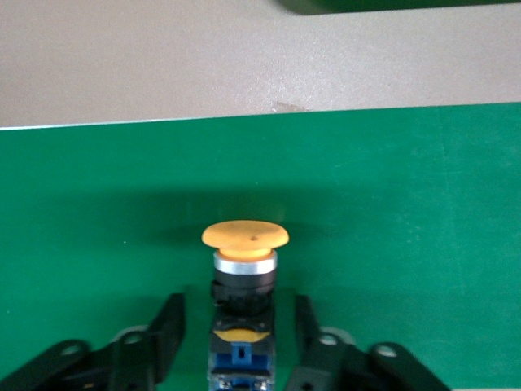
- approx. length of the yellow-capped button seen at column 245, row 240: 3.7 centimeters
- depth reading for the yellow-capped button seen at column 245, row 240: 13.0 centimeters
